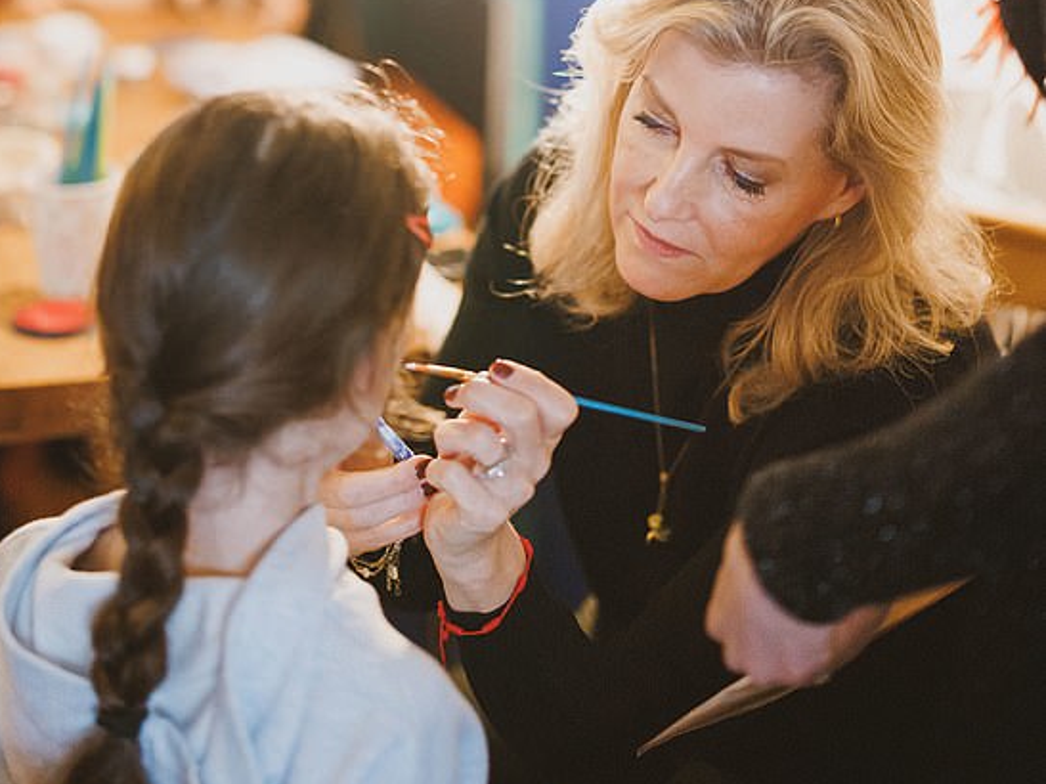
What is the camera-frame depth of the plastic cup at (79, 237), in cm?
176.7
